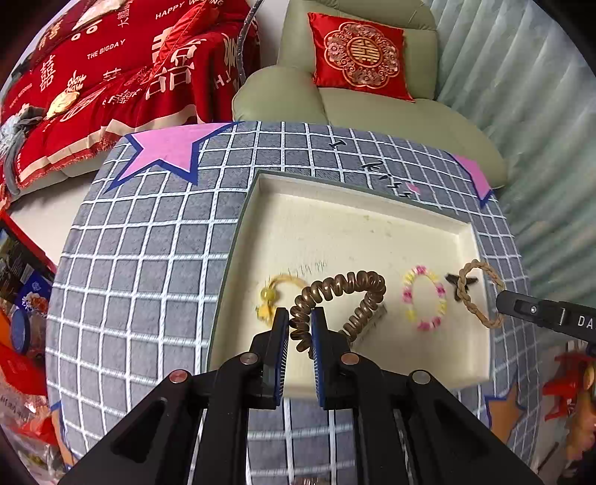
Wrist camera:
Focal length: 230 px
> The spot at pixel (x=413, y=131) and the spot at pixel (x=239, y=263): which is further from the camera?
The spot at pixel (x=413, y=131) is deeper.
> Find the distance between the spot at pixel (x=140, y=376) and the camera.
Looks like 15.6 cm.
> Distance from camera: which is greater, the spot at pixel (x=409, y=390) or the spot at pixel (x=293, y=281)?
The more distant is the spot at pixel (x=293, y=281).
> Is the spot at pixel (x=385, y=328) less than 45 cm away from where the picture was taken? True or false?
true
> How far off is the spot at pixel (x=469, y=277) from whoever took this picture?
23.9 cm from the camera.
